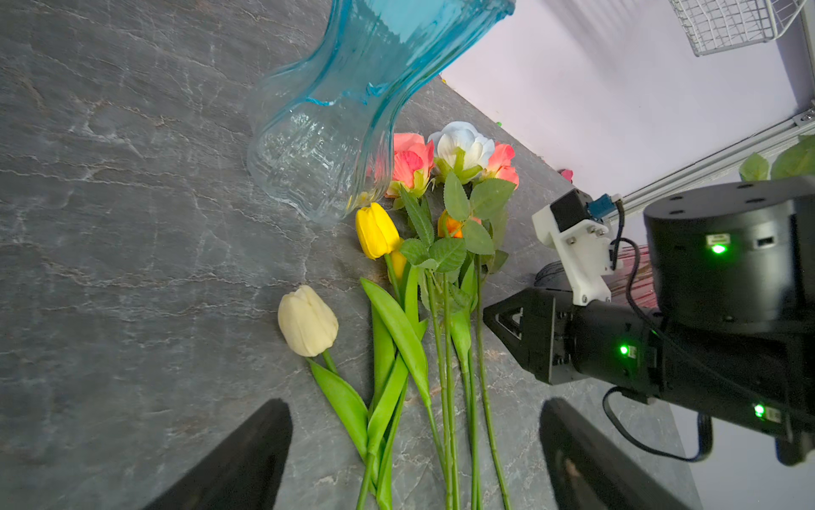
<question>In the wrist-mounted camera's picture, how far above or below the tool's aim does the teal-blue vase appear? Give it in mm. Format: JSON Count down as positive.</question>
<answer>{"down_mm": -82}</answer>
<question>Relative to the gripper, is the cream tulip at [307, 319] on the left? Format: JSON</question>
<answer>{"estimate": true}</answer>
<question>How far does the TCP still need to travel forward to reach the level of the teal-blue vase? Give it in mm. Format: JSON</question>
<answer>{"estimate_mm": 128}</answer>
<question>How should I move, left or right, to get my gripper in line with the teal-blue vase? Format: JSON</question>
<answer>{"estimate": "left"}</answer>
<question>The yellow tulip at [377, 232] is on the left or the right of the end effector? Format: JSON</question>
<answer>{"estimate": "left"}</answer>
